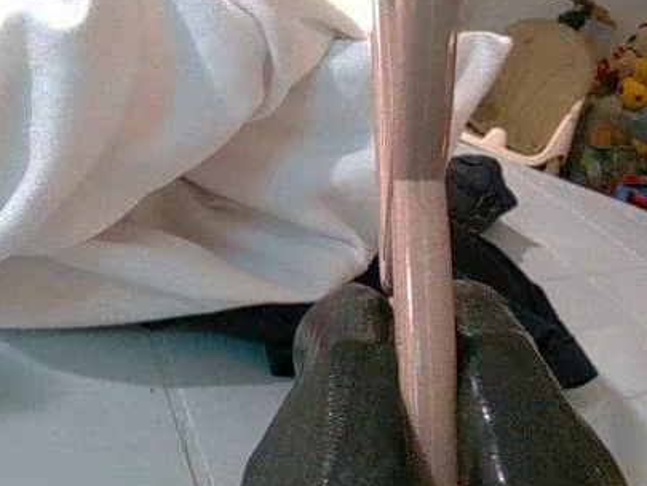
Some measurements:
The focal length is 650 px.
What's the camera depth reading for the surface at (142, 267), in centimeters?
roughly 18.4 cm

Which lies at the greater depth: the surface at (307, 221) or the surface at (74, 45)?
the surface at (307, 221)

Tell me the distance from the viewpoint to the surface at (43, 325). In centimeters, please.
roughly 20.5 cm

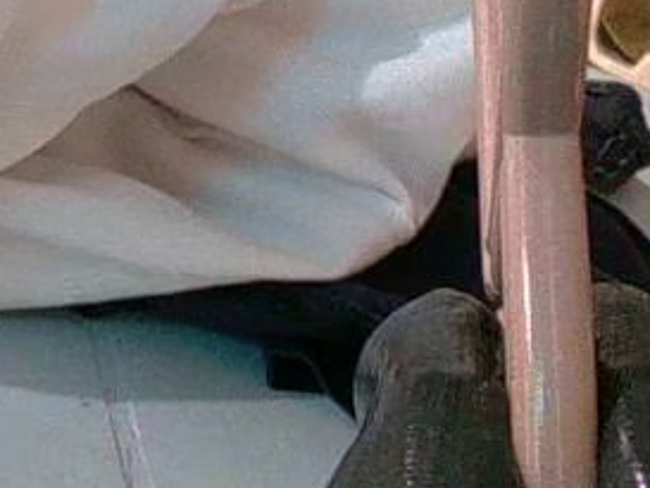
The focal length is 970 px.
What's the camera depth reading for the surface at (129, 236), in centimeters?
roughly 19.6 cm

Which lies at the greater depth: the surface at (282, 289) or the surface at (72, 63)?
the surface at (282, 289)

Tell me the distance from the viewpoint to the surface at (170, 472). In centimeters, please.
roughly 20.5 cm

